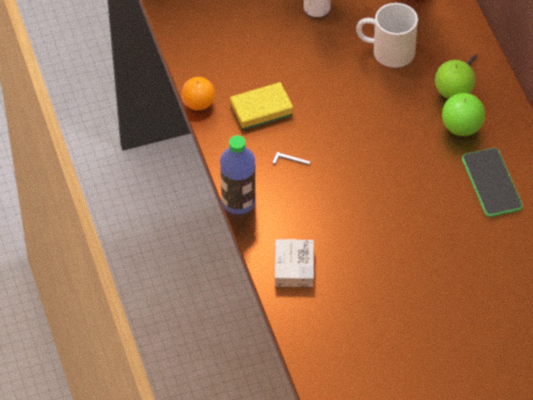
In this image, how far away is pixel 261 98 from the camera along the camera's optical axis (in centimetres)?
432.0

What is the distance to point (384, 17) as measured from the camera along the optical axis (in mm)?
4395

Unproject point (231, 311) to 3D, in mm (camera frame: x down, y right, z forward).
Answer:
(250, -78, 5019)

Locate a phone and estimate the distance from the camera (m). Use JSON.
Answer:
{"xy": [492, 182], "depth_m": 4.215}

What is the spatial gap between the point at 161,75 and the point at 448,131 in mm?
1032

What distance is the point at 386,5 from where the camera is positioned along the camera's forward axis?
437.1 cm

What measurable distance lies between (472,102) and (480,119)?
0.035 meters

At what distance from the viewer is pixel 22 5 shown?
558.7 cm

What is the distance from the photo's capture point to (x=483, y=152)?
426.1 centimetres

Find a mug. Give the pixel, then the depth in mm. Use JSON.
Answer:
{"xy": [392, 34], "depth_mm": 4327}

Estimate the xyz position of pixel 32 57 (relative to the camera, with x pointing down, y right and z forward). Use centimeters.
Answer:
(-25.6, -42.2, 402.1)

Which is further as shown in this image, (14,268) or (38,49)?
(38,49)

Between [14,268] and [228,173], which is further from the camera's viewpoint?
[14,268]

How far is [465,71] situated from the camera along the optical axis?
430.5 cm

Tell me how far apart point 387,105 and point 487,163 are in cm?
24.0

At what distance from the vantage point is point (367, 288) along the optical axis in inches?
160.54

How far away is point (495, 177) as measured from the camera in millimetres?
4223

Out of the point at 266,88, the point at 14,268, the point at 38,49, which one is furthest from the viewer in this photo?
the point at 38,49

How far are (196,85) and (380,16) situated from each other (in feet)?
1.292
